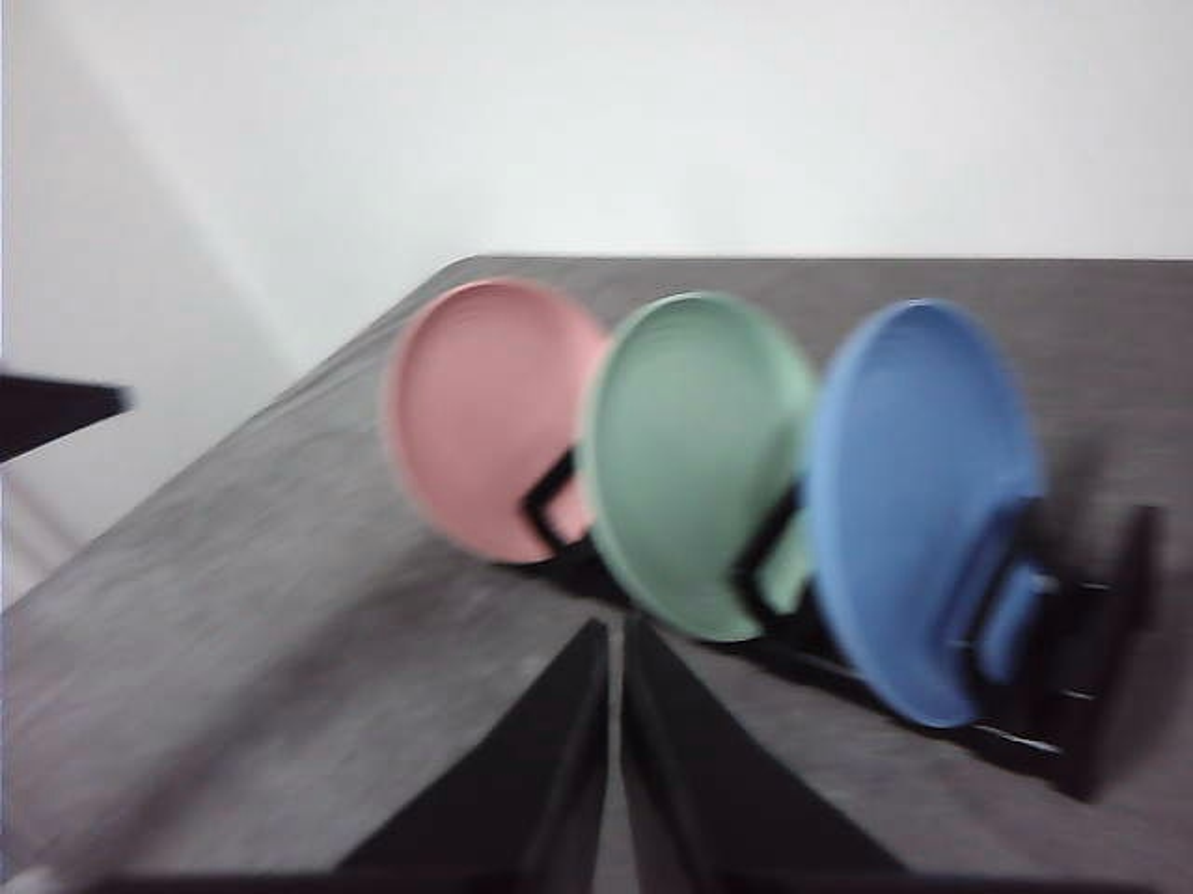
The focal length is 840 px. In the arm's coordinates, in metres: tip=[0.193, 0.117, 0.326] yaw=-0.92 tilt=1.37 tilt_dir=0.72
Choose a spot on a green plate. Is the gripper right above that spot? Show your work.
Green plate: at (698, 405)
Spot straight below the gripper: below the picture
Gap right in the picture ≈ -0.004 m
Gap up in the picture ≈ 0.338 m
Picture right, in the arm's axes = (cos(yaw), sin(yaw)) = (cos(-0.92), sin(-0.92)) = (0.606, -0.796)
Picture up, in the arm's axes = (-sin(yaw), cos(yaw)) = (0.796, 0.606)
Move = gap right × picture right + gap up × picture up = -0.004 × (0.606, -0.796) + 0.338 × (0.796, 0.606) = (0.267, 0.208) m
Target = tip + move = (0.193, 0.117) + (0.267, 0.208) = (0.460, 0.325) m
Distance to move = √(0.267² + 0.208²) = 0.338 m
Lined up (within 0.02 m)? 0.338 ≥ 0.02, so no
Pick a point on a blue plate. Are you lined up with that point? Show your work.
Blue plate: at (921, 457)
Spot straight below the gripper: below the picture
Gap right in the picture ≈ 0.101 m
Gap up in the picture ≈ 0.269 m
Picture right, in the arm's axes = (cos(yaw), sin(yaw)) = (cos(-0.92), sin(-0.92)) = (0.606, -0.796)
Picture up, in the arm's axes = (-sin(yaw), cos(yaw)) = (0.796, 0.606)
Move = gap right × picture right + gap up × picture up = 0.101 × (0.606, -0.796) + 0.269 × (0.796, 0.606) = (0.275, 0.083) m
Target = tip + move = (0.193, 0.117) + (0.275, 0.083) = (0.468, 0.200) m
Distance to move = √(0.275² + 0.083²) = 0.287 m
Lined up (within 0.02 m)? 0.287 ≥ 0.02, so no
